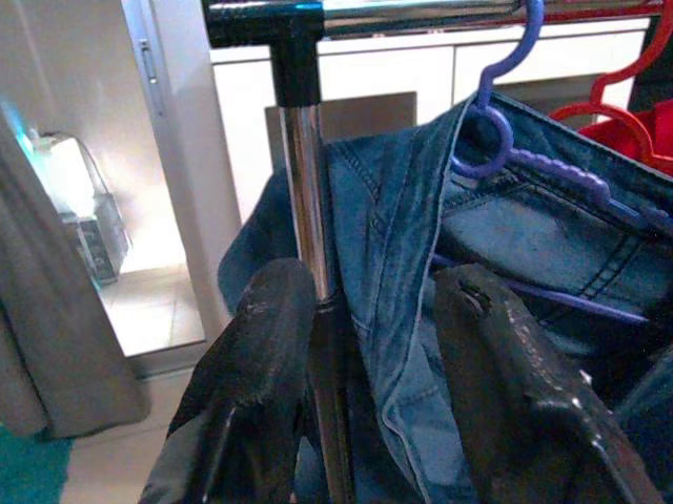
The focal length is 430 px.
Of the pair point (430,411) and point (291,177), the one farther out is point (430,411).
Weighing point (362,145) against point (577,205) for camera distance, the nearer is point (577,205).
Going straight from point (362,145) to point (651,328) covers 0.19 meters.
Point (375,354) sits 0.26 meters from the camera.
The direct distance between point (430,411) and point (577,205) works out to 0.15 meters.
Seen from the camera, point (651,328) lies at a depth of 0.23 meters.
